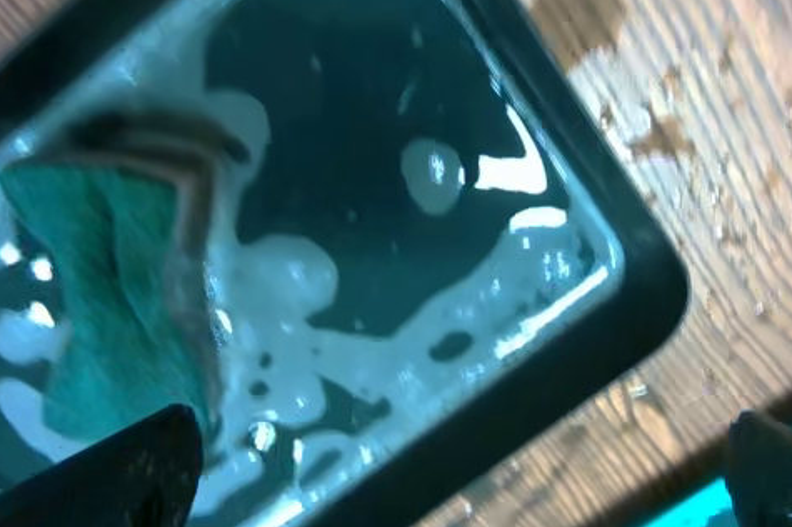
Is the black tray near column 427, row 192 right of the gripper or left of it?
Answer:
Left
Give the horizontal offset in the image from the fingertips to the green sponge. Measure in centimeters.
Answer:
11.3 centimeters to the left
How far should I advance the hand so its fingertips are level with the green sponge in centimeters?
Answer:
7.6 centimeters
Along the approach axis only, how far from the fingertips to the black tray in centimeters?
Answer:
11.1 centimeters
Up-down offset from the TCP line to the black tray, per the wrist camera in centimeters?
Answer:
0.4 centimeters up
